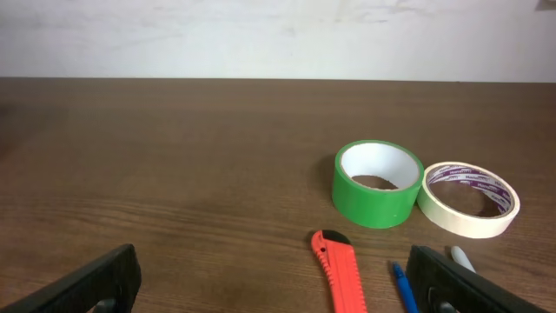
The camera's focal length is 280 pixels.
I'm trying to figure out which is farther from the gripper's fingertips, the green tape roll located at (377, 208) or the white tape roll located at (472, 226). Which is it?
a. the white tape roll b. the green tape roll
a
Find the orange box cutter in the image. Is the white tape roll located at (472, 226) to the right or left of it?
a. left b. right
b
